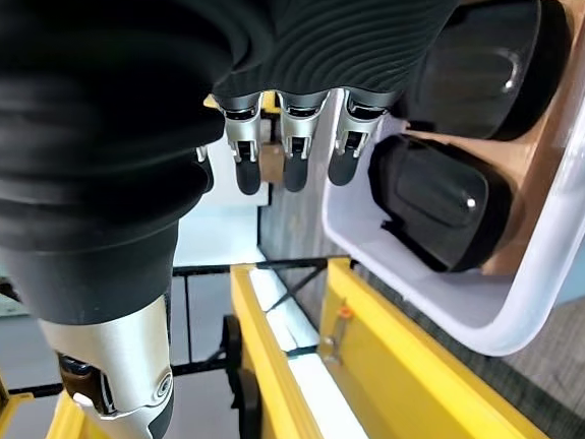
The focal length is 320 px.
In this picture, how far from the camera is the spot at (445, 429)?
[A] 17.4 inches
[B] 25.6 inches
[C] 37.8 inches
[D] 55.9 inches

B

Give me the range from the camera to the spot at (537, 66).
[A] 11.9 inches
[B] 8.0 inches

A

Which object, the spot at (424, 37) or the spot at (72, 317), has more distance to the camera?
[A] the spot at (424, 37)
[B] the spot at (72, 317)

A

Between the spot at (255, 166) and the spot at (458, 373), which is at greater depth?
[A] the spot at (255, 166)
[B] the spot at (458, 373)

B

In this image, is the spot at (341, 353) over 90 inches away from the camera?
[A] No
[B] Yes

A

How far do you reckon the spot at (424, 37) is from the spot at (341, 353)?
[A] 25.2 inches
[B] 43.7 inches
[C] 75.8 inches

B

